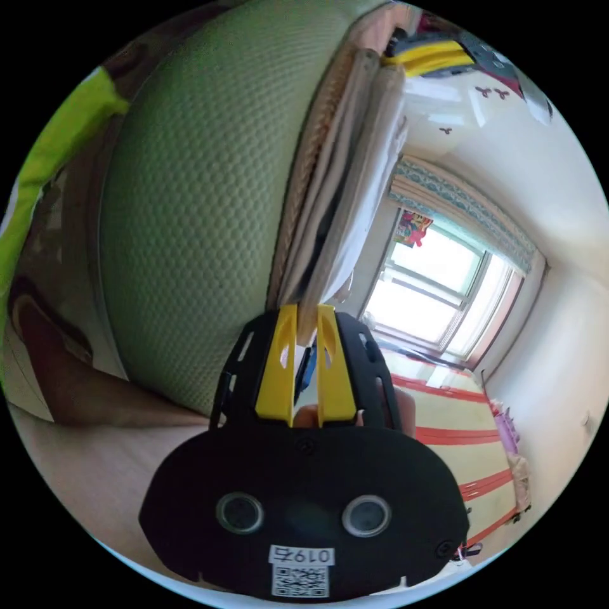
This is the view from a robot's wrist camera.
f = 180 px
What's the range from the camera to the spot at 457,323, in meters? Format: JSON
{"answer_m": 3.02}
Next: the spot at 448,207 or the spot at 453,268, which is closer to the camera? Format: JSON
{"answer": "spot at 448,207"}
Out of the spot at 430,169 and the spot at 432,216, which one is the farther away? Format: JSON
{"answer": "spot at 432,216"}
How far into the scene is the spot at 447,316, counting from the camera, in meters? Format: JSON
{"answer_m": 3.21}
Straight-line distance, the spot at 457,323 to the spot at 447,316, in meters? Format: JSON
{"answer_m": 0.28}
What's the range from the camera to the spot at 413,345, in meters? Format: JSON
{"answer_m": 3.43}
